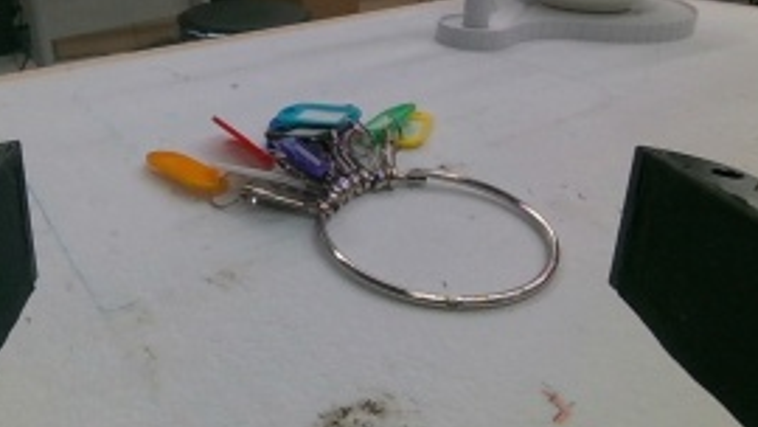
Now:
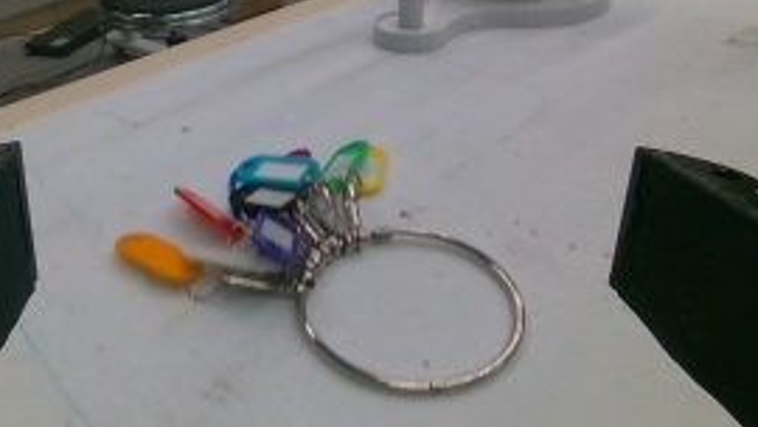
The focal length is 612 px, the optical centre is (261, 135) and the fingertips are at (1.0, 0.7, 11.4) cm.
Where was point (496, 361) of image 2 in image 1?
[523, 288]
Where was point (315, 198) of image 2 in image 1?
[352, 139]
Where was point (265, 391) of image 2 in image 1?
[270, 285]
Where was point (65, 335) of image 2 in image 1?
[83, 221]
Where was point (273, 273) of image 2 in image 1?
[297, 190]
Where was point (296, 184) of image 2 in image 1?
[335, 124]
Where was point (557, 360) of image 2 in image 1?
[590, 298]
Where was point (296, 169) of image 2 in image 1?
[337, 114]
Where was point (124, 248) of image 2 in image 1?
[154, 160]
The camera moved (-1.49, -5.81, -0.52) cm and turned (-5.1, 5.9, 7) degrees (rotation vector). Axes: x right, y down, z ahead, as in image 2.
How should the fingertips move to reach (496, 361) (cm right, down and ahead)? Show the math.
Same point in image 1: (523, 288)
Lens distortion: small
Corrected for the turn = (523, 288) rotated by (5.1, -5.9, -7) degrees = (460, 199)
Parallax in y = 199 − 361 = -162 px
Pixels from centre = 199 − 135 = 64 px
Depth = (focal length × move down − pixels from centre × move ahead) ÷ parallax = (612 × (-5.81) − 64 × (-0.52)) ÷ (-162) = (-3555.72 − (-33.28)) ÷ (-162) = -3522.44 ÷ (-162) = 21.7 cm
Right of the camera = (x − centre x) × depth ÷ focal length = (496 − 261) × 21.7 ÷ 612 = 8.3 cm
Down from the camera = (y − centre y) × depth ÷ focal length = (361 − 135) × 21.7 ÷ 612 = 8.0 cm
From the fingertips = (right, down, depth) − fingertips = (8.3, 8.0, 21.7) − (1.0, 0.7, 11.4) = (7.3, 7.3, 10.3) cm
Would closing now pinch that exact spot? no
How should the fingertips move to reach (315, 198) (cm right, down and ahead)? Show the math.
Same point in image 1: (352, 139)
Lens distortion: small
Corrected for the turn = (352, 139) rotated by (5.1, -5.9, -7) degrees = (285, 77)
Parallax in y = 77 − 198 = -121 px
Pixels from centre = 77 − 135 = -58 px
Depth = (focal length × move down − pixels from centre × move ahead) ÷ parallax = (612 × (-5.81) − (-58) × (-0.52)) ÷ (-121) = (-3555.72 − 30.16) ÷ (-121) = -3585.88 ÷ (-121) = 29.6 cm
Right of the camera = (x − centre x) × depth ÷ focal length = (315 − 261) × 29.6 ÷ 612 = 2.6 cm
Down from the camera = (y − centre y) × depth ÷ focal length = (198 − 135) × 29.6 ÷ 612 = 3.0 cm
From the fingertips = (right, down, depth) − fingertips = (2.6, 3.0, 29.6) − (1.0, 0.7, 11.4) = (1.6, 2.3, 18.2) cm
Would closing now pinch that exact spot? no
